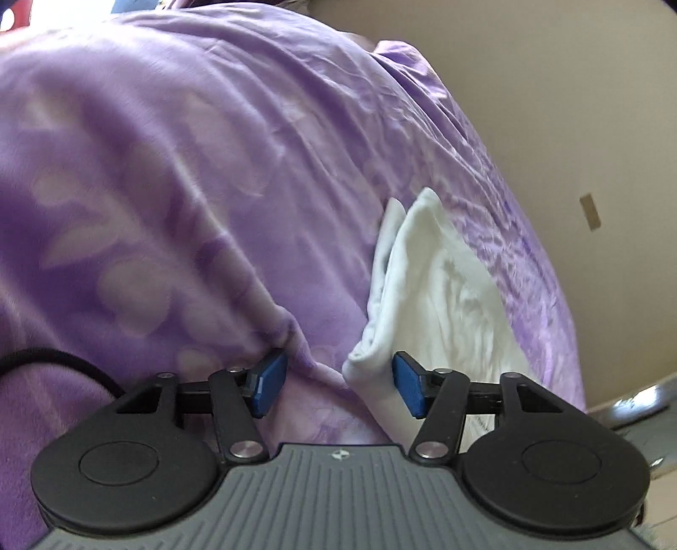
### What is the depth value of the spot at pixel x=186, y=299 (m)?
0.111 meters

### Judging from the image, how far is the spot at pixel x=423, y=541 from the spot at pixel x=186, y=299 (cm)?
11.0 centimeters

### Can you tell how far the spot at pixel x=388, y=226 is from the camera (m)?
0.282 meters

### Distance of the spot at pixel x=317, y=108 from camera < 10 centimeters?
no

